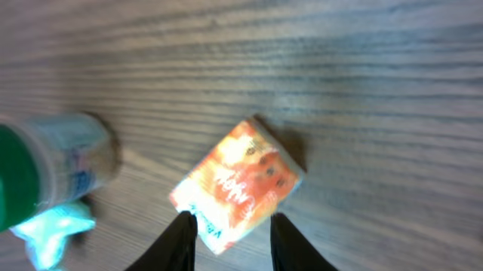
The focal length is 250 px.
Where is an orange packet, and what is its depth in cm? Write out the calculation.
Pixel: (232, 191)
Opposite edges: (206, 157), (265, 218)
Apparent size = sqrt((265 - 206)^2 + (218 - 157)^2) = 85 px
Actual size: about 5.0 cm
Depth = focal length * actual size / apparent size = 250 * 5.0 / 85 = 14.7 cm
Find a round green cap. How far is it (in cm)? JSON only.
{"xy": [19, 172], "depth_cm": 13.8}
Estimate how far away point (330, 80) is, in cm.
14.2
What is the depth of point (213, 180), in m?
0.146
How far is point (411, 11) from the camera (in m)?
0.123
